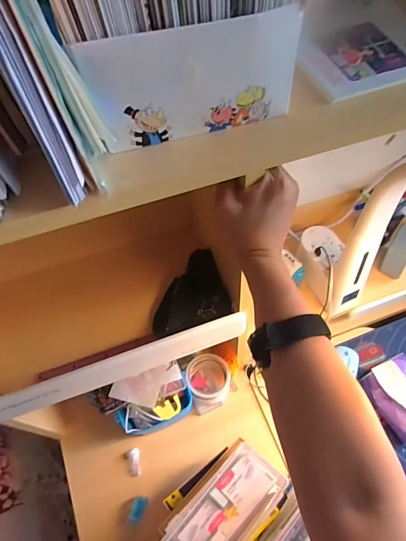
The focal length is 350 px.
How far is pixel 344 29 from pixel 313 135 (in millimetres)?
137

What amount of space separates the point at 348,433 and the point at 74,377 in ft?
1.32

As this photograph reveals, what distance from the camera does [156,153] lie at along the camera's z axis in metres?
0.31

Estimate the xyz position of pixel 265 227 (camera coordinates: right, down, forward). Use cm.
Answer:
(5.9, -3.5, 32.5)

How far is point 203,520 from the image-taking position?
1.524 feet

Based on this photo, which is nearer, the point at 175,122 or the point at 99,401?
the point at 175,122

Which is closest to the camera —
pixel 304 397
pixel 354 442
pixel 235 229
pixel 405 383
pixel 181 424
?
pixel 354 442

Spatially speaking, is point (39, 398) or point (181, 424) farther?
point (181, 424)

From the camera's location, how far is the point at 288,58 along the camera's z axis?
0.28 m

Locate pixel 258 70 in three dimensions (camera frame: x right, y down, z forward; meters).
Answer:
(0.043, -0.140, 0.283)

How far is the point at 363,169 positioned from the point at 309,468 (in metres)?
0.67

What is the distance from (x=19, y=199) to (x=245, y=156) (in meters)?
0.18

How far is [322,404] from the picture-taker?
24.4 cm

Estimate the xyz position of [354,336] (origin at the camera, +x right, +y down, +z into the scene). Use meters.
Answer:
(0.367, 0.163, 0.790)

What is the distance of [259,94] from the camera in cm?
29.6

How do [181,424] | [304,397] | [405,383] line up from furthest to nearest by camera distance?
[181,424], [405,383], [304,397]

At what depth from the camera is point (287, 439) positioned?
9.92 inches

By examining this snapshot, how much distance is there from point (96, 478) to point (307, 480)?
1.923ft

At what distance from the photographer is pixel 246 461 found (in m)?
0.49

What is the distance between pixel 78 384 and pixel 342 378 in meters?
0.39

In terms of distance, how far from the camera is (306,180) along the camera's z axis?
0.83 metres

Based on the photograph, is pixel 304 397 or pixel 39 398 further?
pixel 39 398

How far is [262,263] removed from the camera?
323mm
